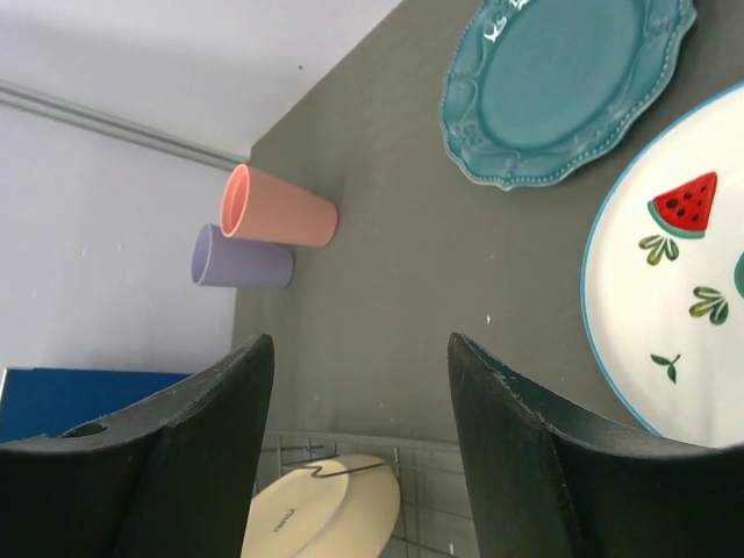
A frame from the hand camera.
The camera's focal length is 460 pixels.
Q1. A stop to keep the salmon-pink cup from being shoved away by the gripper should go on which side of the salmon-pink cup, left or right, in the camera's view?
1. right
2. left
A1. 2

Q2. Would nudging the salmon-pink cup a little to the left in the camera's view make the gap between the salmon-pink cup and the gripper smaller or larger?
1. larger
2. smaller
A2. 1

